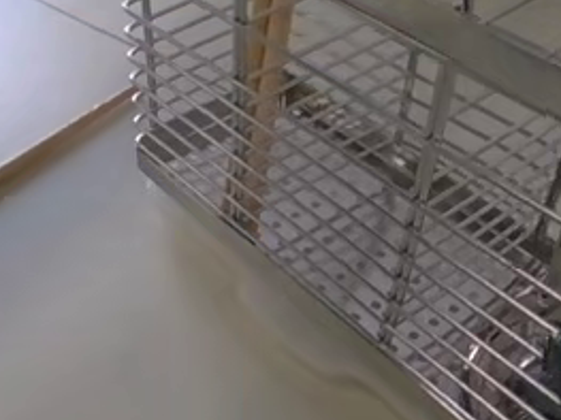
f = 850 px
From the lens, pixel (13,5) is about 48 centimetres away.
Along the camera's viewing axis, pixel (137,214) is 35 centimetres out.
The scene depth at pixel (97,120) is 40 centimetres.
The camera's distance to pixel (129,342) comes out to 30 centimetres.
Of the pair pixel (101,239) and pixel (442,380), the one farther out is pixel (101,239).
Straight-line distance, pixel (97,120) to pixel (129,342): 14 centimetres.
The camera sees pixel (252,171) at a depth of 31 centimetres.
